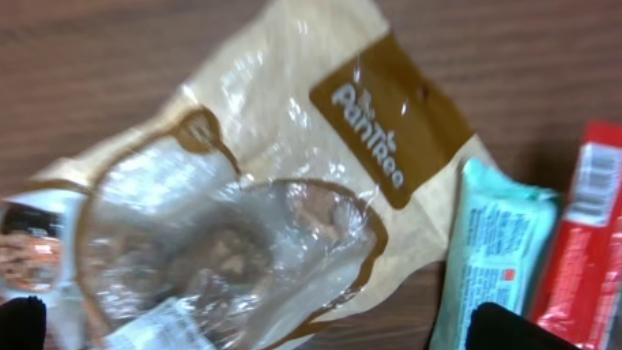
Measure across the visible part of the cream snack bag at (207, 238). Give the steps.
Actual size ≈ 21.6 cm
Edge pixels: (61, 348), (424, 78)
Size in pixels = √((424 − 61)² + (348 − 78)²) = 452 px
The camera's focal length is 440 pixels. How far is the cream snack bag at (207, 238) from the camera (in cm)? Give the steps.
Depth = focal length × actual size / size in pixels = 440 × 21.6 / 452 = 21.0 cm
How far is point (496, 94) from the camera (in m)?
0.23
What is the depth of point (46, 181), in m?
0.20
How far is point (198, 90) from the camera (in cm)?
21.1
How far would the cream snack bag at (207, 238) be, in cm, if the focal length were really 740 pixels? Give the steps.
Depth = focal length × actual size / size in pixels = 740 × 21.6 / 452 = 35.4 cm
